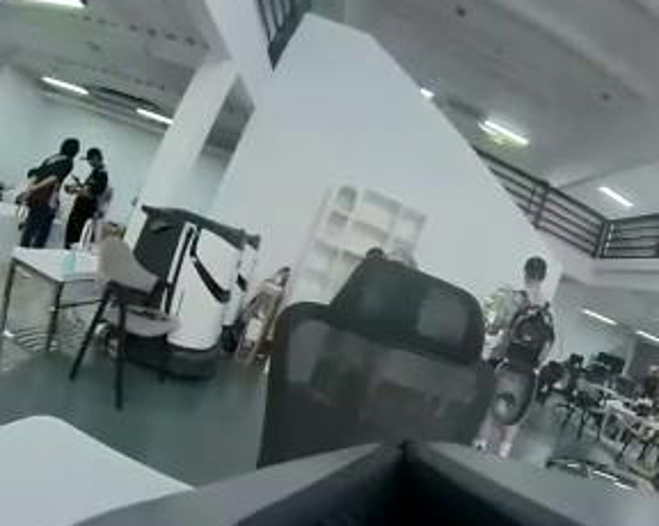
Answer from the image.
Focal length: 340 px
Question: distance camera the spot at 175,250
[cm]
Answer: About 221.0 cm

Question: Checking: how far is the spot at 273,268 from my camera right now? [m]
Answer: About 3.447 m

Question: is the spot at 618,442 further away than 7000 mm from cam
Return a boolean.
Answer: False

